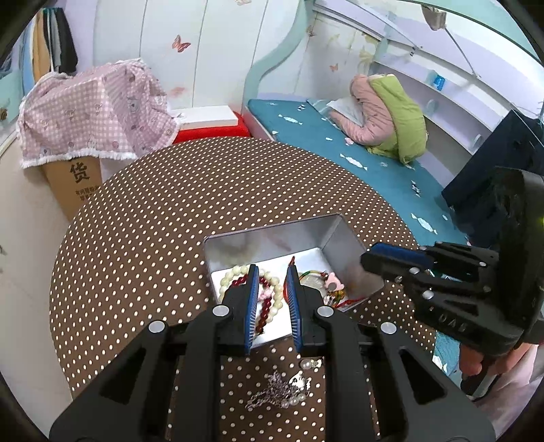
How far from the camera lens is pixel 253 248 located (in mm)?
201

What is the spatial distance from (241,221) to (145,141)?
1085 mm

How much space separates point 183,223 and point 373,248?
0.220 metres

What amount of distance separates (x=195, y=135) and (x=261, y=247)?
1165 mm

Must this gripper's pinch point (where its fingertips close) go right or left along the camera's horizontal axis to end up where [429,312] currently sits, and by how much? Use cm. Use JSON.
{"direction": "right", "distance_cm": 8.6}

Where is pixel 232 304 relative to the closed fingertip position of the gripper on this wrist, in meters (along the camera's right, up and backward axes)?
(-0.017, -0.003, 0.045)

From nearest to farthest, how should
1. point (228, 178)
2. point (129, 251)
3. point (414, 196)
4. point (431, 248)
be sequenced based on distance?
point (431, 248) < point (129, 251) < point (228, 178) < point (414, 196)

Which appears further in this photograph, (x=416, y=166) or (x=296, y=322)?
(x=416, y=166)

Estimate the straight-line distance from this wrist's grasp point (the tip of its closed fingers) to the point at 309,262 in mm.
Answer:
122

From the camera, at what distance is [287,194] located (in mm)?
323

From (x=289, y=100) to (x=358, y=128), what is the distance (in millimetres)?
663

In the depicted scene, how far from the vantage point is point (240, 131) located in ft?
4.105

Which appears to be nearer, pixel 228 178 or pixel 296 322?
pixel 296 322

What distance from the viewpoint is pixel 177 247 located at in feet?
0.745

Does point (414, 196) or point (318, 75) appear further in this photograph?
point (318, 75)

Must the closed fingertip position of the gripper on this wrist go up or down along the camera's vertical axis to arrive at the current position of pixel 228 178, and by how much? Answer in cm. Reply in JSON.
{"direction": "up", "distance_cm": 10.0}

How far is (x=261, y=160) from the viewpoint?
1.218 feet

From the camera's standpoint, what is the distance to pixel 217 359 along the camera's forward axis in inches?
2.17

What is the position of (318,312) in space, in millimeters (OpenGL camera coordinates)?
(19, -38, -77)

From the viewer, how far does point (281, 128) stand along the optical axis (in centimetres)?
113.4

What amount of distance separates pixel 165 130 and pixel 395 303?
1294 mm

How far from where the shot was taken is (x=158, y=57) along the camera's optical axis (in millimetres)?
890

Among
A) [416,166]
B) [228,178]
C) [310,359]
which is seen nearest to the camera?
[310,359]

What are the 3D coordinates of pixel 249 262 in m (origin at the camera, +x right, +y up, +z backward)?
(-0.024, -0.047, -0.222)

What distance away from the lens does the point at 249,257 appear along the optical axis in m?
0.212

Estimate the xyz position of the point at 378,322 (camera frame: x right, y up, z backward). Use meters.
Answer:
(0.127, -0.123, -0.204)

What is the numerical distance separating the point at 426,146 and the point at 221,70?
1.635 metres
